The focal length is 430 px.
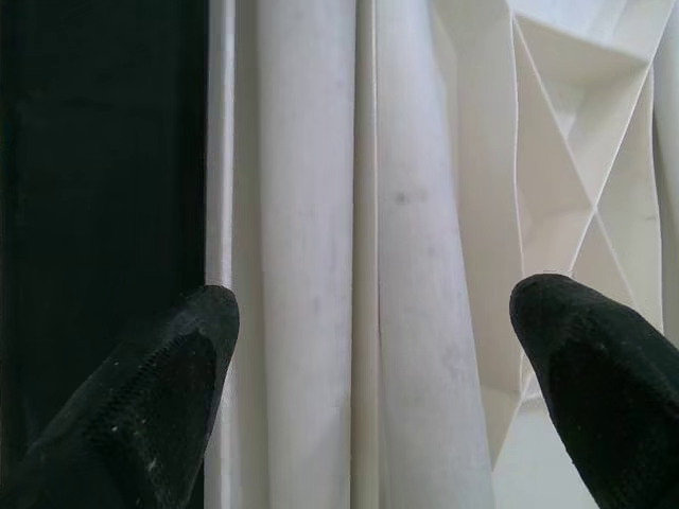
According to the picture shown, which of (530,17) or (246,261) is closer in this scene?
(246,261)

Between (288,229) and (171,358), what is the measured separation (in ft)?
0.184

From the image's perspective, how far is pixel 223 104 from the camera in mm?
122

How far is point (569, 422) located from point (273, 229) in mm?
82

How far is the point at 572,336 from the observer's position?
76 millimetres

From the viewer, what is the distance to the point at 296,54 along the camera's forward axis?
0.120 metres

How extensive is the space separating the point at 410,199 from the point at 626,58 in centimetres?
17.4

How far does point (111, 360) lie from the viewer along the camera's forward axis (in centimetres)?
6.7

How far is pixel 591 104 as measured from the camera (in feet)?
0.728

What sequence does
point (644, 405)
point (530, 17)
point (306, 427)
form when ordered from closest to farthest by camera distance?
point (644, 405)
point (306, 427)
point (530, 17)

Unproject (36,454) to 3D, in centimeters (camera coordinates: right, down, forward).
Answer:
(-3.9, 2.7, 5.6)

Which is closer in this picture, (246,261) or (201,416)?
(201,416)

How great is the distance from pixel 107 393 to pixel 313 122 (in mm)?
85

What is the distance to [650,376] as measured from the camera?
0.199 feet

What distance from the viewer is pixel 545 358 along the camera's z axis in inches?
3.29

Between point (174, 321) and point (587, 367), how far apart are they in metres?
0.072

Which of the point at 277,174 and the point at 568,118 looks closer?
the point at 277,174

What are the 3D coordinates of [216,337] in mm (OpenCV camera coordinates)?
(-24, 18, 87)

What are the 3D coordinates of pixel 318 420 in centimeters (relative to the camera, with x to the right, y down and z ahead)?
(-0.5, 4.8, 11.9)

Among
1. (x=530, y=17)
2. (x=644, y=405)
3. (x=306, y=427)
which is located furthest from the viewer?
(x=530, y=17)

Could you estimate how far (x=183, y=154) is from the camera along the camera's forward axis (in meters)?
0.165

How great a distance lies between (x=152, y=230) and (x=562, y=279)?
139 mm

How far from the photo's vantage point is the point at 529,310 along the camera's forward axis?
0.091 m
